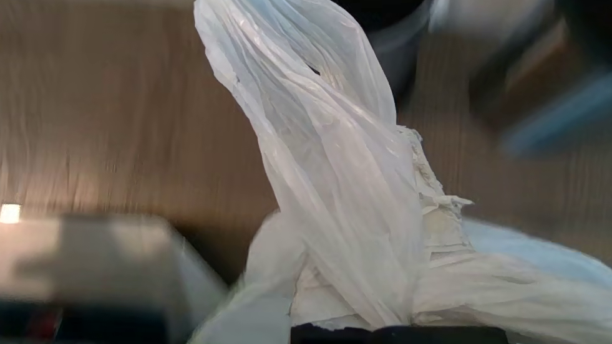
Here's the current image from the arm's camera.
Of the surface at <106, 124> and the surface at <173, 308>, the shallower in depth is the surface at <173, 308>.
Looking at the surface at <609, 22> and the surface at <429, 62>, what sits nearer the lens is the surface at <609, 22>.
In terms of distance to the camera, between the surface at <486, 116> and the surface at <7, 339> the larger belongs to the surface at <486, 116>.
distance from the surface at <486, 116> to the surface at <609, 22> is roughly 22.7 cm
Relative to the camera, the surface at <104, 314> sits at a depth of 52.8 cm.
